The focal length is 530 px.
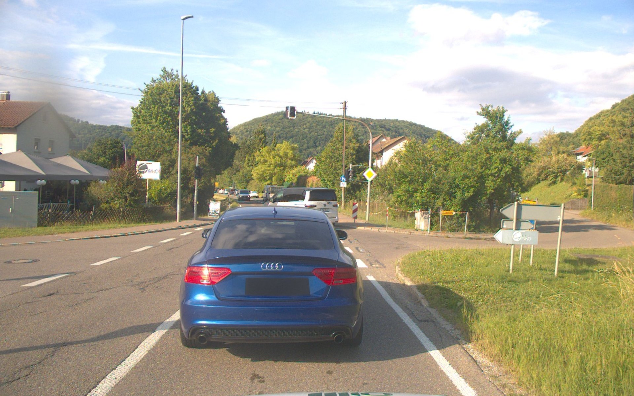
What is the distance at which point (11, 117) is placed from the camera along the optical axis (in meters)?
49.0

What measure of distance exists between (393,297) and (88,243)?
44.2 ft

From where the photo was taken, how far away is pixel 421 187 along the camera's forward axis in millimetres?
28282

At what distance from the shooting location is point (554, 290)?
9.71 metres

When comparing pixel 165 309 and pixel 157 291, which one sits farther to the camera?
pixel 157 291

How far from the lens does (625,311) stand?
642 centimetres

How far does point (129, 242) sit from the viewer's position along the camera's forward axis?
61.2ft

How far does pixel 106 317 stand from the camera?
6.78 metres

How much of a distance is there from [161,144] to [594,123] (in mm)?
51517

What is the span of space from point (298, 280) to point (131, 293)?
4.74 meters

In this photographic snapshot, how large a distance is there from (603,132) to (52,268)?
66.8 meters

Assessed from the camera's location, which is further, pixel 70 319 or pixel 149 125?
pixel 149 125

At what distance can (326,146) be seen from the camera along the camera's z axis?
57343mm

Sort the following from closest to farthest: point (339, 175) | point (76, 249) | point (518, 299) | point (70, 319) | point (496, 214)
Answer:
point (70, 319)
point (518, 299)
point (76, 249)
point (496, 214)
point (339, 175)

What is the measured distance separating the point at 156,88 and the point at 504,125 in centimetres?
5315

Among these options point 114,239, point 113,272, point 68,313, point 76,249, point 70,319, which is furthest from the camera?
point 114,239

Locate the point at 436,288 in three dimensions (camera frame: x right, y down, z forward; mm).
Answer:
(1839, 1441, 8567)

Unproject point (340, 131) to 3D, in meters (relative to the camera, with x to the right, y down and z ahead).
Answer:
(1.87, -6.24, 54.66)

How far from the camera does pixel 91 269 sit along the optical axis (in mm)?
11505

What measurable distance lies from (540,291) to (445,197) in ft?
60.9

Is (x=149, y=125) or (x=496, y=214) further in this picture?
(x=149, y=125)

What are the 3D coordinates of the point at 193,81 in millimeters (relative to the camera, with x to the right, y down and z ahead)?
(-17459, -14636, 72304)

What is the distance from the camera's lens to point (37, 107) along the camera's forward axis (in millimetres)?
50716
